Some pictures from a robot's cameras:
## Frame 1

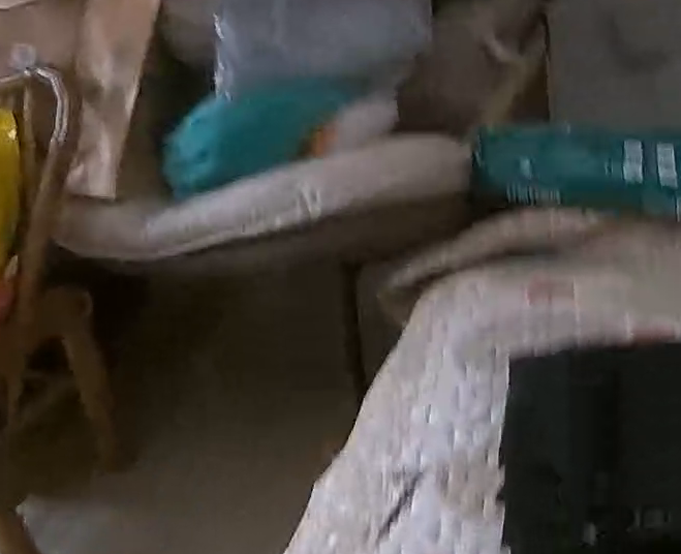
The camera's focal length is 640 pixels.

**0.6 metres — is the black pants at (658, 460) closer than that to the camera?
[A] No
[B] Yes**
B

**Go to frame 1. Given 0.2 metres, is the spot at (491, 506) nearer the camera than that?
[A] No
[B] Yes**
A

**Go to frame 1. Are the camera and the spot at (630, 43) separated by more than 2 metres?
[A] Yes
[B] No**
B

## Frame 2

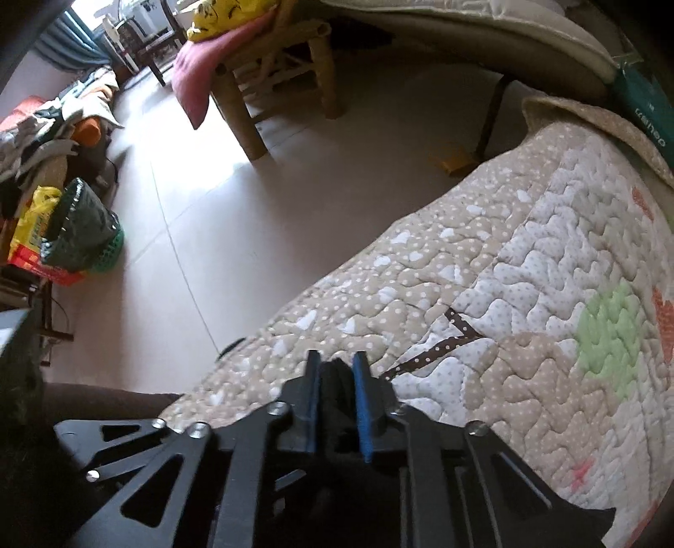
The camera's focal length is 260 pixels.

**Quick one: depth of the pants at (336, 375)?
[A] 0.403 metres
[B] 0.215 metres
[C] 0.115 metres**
C

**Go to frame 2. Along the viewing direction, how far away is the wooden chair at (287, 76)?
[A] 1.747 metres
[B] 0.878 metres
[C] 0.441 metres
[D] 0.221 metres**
C

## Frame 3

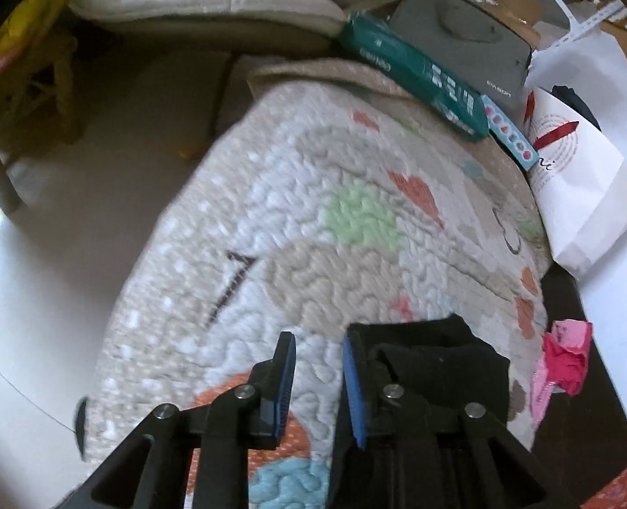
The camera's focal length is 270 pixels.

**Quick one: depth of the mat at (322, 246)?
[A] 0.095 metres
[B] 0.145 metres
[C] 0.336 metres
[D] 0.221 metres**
D

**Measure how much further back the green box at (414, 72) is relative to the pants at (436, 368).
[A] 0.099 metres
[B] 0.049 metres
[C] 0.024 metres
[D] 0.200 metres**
D

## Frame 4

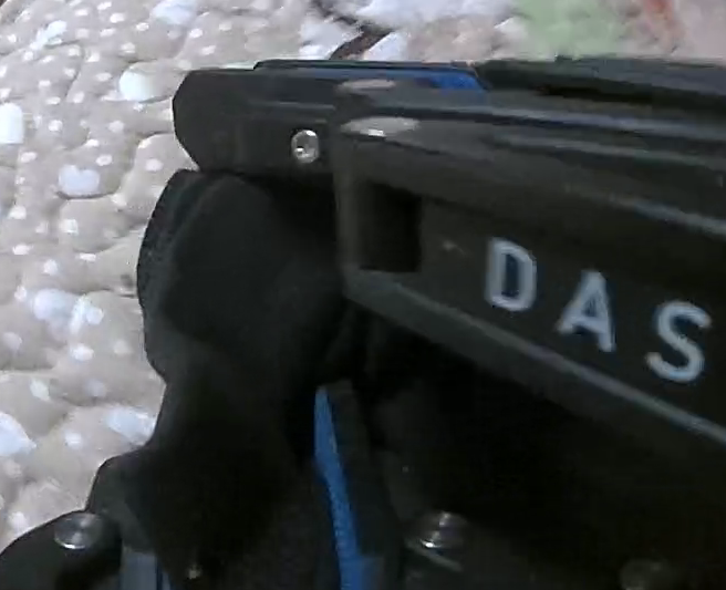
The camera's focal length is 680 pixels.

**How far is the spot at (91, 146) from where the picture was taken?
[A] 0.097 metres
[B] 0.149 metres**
B

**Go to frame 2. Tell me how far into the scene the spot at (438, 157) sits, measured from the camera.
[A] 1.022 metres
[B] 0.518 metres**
B

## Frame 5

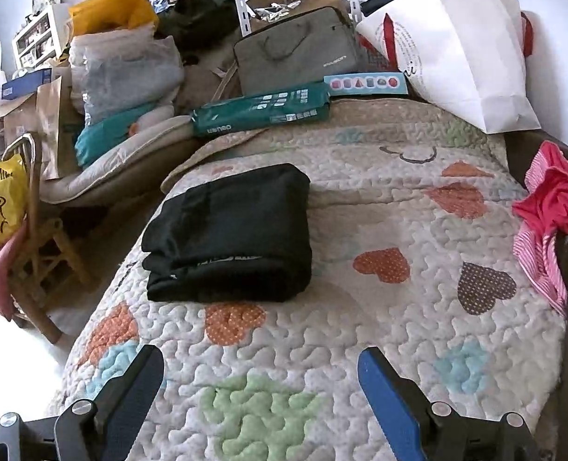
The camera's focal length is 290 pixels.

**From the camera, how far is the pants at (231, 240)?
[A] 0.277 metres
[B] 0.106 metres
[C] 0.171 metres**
A

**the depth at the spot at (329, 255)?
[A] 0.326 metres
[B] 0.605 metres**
A

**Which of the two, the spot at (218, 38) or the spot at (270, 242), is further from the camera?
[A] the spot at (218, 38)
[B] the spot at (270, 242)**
A

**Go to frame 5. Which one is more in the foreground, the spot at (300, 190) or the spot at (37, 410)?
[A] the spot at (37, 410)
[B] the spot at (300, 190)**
B

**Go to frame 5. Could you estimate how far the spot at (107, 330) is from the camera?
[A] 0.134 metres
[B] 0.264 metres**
B

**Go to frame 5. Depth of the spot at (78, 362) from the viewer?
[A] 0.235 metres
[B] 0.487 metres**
A

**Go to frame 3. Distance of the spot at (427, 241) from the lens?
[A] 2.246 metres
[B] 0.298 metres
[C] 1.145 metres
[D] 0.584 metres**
B

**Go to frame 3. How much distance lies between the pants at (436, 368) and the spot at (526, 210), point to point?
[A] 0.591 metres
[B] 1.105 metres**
A

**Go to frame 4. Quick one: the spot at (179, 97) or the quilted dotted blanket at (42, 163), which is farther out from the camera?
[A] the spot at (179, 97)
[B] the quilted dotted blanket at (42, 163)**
B

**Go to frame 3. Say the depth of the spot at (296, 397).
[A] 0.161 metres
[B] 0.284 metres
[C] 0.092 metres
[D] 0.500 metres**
A

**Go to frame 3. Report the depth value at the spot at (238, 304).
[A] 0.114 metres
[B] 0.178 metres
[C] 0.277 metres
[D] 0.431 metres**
B

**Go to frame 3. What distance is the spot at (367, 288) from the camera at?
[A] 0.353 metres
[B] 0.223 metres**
B

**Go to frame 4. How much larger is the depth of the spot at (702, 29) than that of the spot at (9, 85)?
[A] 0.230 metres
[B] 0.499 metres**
A

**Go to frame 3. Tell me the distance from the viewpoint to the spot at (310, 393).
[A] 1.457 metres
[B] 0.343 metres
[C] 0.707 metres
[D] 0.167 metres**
D

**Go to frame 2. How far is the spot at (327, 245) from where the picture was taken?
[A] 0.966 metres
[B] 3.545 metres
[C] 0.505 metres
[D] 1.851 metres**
C

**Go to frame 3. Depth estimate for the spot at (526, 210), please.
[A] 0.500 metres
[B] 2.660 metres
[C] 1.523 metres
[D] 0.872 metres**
A

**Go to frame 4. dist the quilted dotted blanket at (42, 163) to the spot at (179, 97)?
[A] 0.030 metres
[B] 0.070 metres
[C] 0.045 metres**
C

